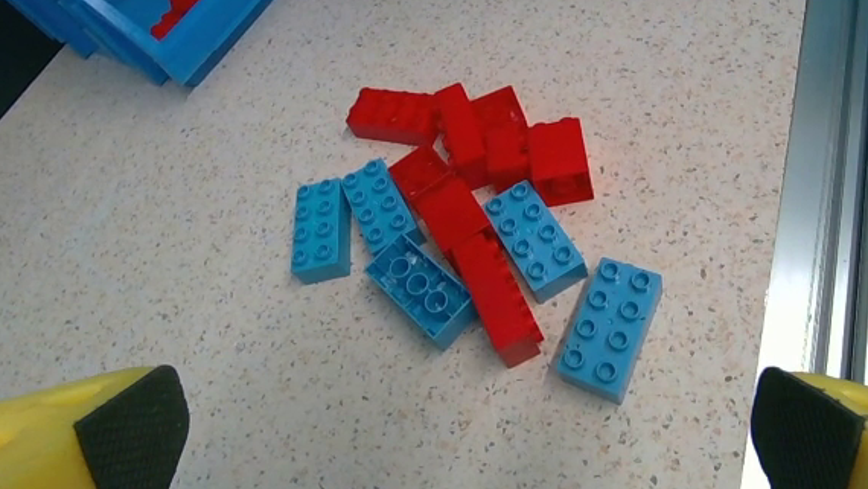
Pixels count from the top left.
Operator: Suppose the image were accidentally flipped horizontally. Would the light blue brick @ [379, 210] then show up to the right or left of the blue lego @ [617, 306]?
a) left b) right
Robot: b
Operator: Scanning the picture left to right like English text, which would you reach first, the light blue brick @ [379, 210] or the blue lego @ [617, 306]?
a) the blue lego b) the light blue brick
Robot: b
